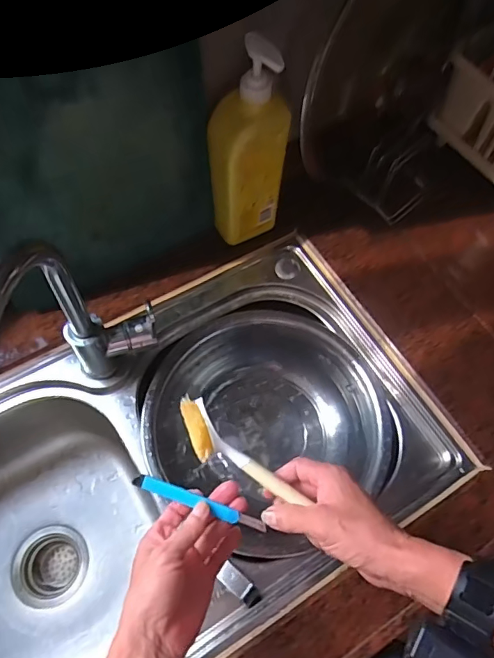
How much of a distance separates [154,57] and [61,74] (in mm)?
97

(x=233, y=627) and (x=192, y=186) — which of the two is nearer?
(x=233, y=627)

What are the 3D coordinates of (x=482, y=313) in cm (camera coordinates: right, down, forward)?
(33.6, -2.2, 68.4)

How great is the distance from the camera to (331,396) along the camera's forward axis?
0.706 metres

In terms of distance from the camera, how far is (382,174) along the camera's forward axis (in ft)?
2.360

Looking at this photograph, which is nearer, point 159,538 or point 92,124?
point 159,538

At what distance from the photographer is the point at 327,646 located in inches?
19.69

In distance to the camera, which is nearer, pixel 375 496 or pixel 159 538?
pixel 159 538

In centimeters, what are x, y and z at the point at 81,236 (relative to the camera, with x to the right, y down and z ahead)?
(-21.4, -11.9, 61.7)

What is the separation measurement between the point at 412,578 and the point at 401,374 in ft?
1.022

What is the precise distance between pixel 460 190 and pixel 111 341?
0.626 meters

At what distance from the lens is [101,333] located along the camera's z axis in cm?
56.6

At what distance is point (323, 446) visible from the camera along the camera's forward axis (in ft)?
2.306

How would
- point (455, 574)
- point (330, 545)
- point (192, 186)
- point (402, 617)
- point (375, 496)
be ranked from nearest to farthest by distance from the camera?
point (455, 574)
point (330, 545)
point (402, 617)
point (375, 496)
point (192, 186)

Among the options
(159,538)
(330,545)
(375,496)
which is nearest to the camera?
(330,545)

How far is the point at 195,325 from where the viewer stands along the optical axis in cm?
69.2

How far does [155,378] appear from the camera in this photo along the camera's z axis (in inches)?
25.58

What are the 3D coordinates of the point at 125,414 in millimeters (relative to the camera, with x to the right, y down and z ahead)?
(-160, 112, 632)

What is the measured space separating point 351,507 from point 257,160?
0.404 m

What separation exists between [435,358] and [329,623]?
0.349 metres

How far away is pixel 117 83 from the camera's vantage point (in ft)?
1.599

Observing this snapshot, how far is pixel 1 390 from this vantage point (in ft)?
1.997

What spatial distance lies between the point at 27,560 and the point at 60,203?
531 mm
